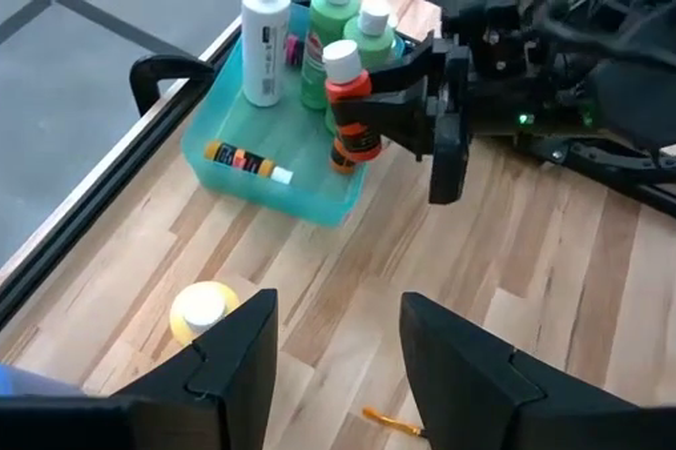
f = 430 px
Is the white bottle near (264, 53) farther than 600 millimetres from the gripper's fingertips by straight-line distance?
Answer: No.
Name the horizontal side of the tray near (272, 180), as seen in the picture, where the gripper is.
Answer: right
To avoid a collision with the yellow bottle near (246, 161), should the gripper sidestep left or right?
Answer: right
